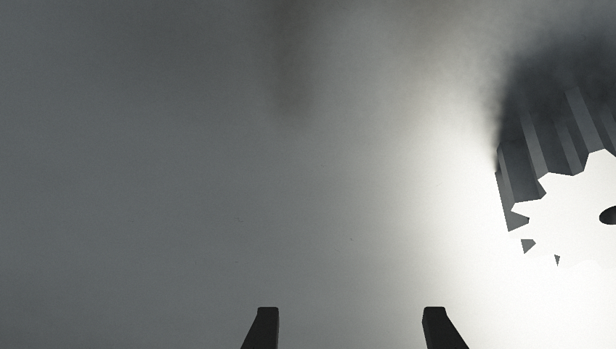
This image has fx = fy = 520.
[request] On which side, left or right, of the fingers is pixel (121, 123)?
[reply] Going by the photo, left.
[request] fingers to pixel (377, 153) how far
[reply] Close to 1.9 inches.
[request] How far are the pincers' tips from pixel (133, 284)?
[reply] Approximately 4.7 inches.
[request] From the tips of the fingers, how far forward along the approach axis is pixel (121, 123)?
[reply] It's 1.3 inches.
